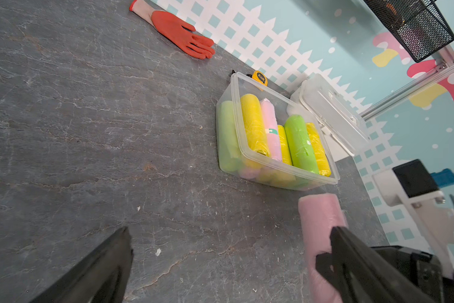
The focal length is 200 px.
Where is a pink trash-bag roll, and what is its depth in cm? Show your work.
Position in the image: (269, 115)
Opposite edges: (265, 98), (277, 160)
Apparent size = sqrt((277 - 265)^2 + (160 - 98)^2) = 63 px
Real size ≈ 13.5 cm
Depth = focal length * real size / apparent size = 200 * 13.5 / 63 = 42.9 cm
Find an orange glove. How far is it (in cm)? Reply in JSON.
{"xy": [196, 45], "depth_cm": 55.0}
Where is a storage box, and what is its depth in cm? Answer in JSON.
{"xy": [251, 166], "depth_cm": 36.0}
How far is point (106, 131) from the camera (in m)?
0.304
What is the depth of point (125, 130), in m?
0.321
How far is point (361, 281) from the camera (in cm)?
7.1
